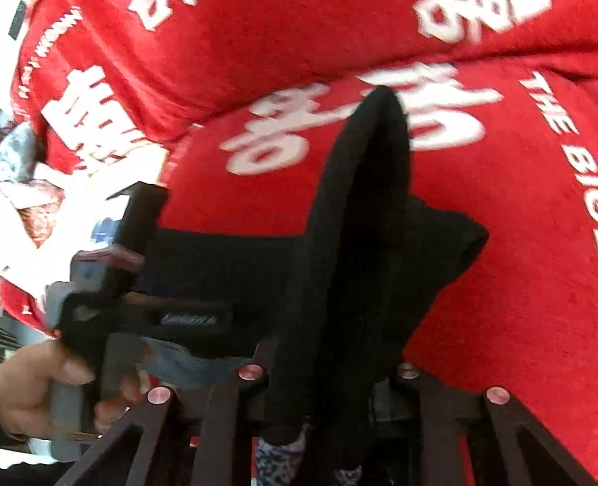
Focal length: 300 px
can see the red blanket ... yes
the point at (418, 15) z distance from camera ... 12 inches
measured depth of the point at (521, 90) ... 10 inches
